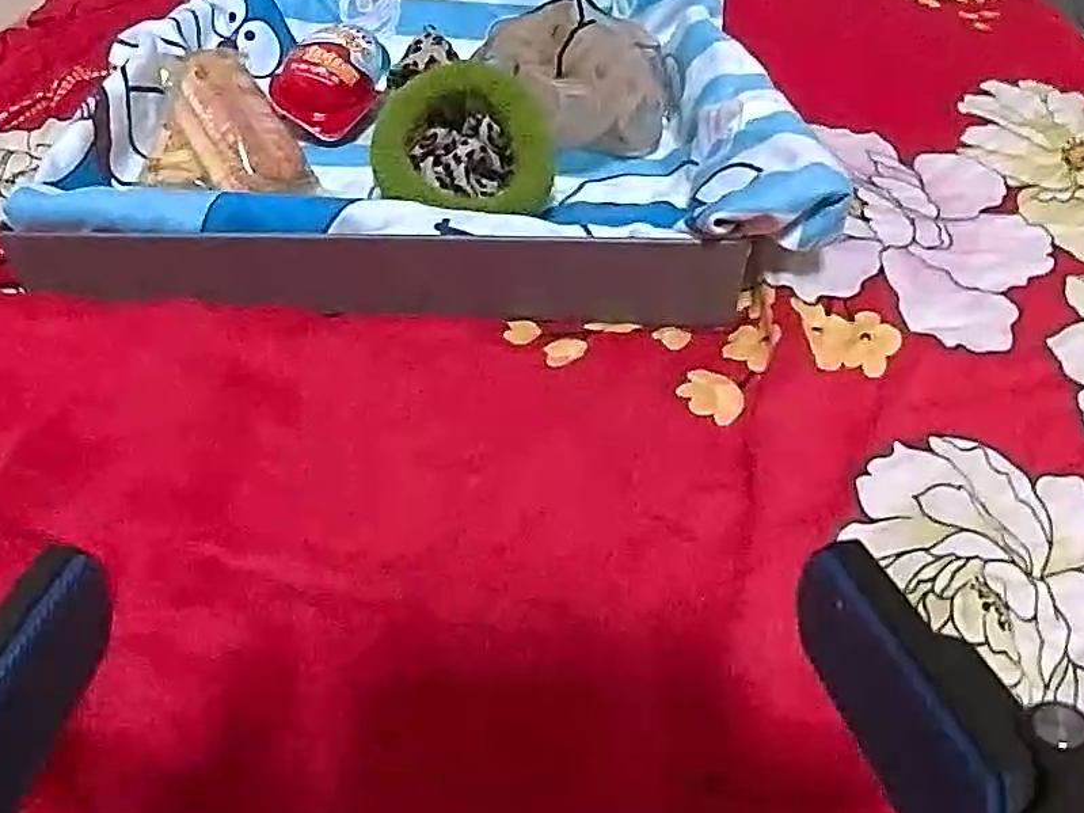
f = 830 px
From the camera's view, is it untrue that the wrapped biscuit pack is not to the right of the leopard-print scrunchie at [455, 164]?

no

If I poke the right side of the beige fluffy scrunchie at [588, 69], as seen in the image, does it move closer to the wrapped biscuit pack?

yes

Of the right or left border of the picture, which does the shallow grey tray at [371, 276] sit nearer to?

left

